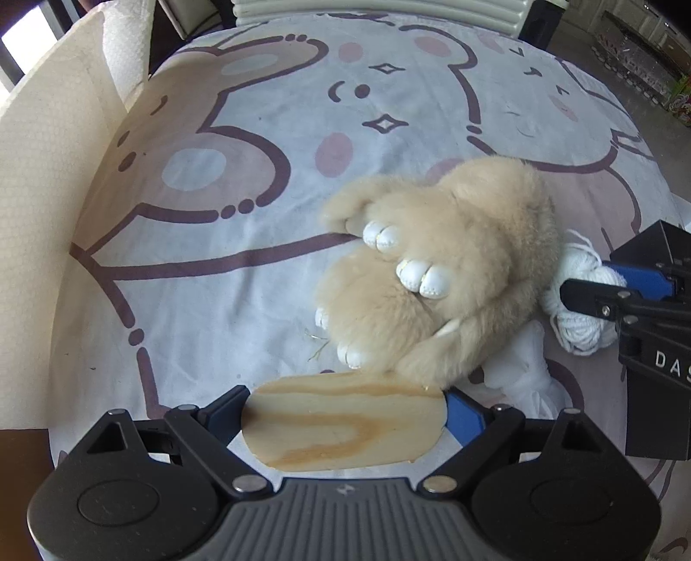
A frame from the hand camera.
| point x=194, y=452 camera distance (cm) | 7.0 |
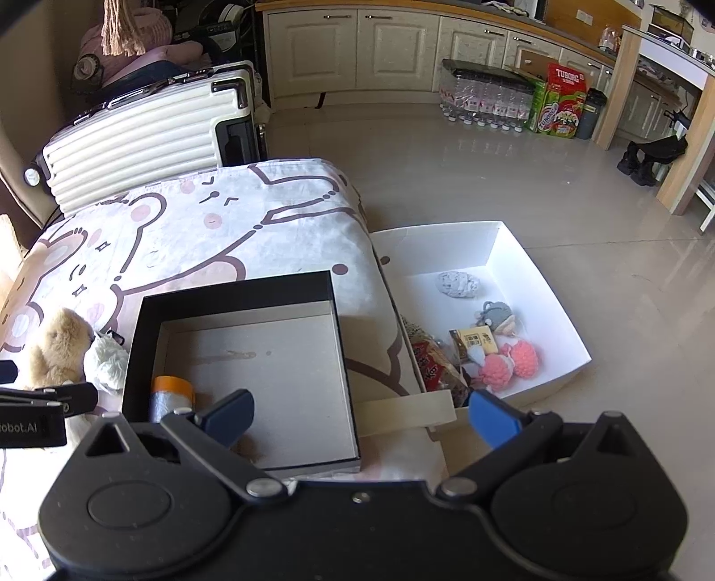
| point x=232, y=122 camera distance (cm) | 49.9 |
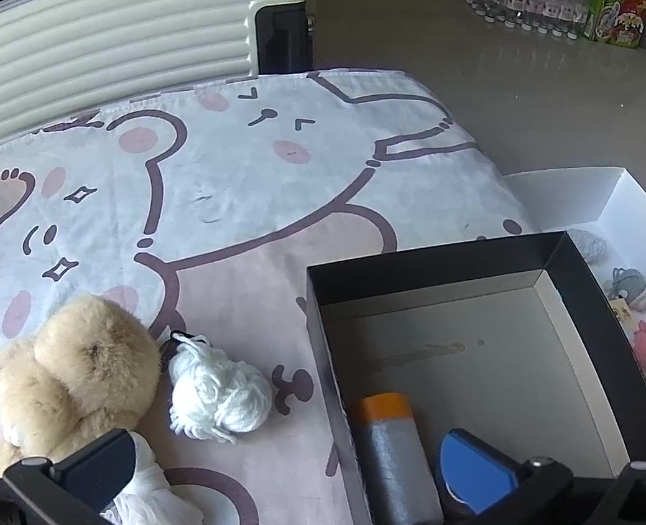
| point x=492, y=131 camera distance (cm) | 82.2 |
